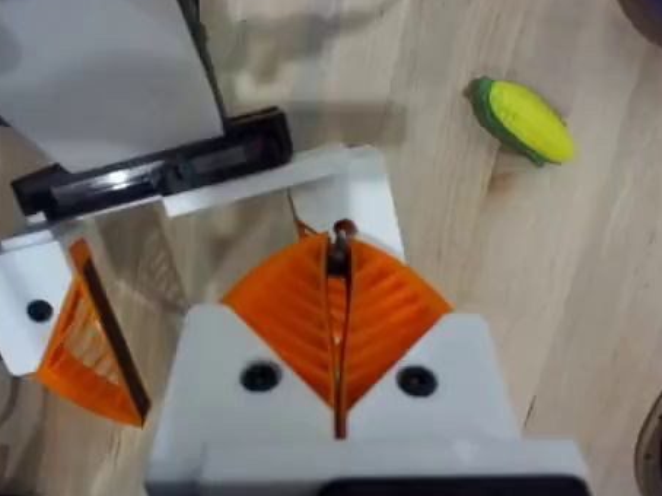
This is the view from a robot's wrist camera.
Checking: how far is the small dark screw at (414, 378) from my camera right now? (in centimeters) about 12.5 cm
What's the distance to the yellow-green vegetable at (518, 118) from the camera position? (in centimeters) about 36.8 cm
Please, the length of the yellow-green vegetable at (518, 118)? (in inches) about 3.4 in
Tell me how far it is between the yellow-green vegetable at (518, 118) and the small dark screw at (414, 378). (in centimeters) about 29.3 cm
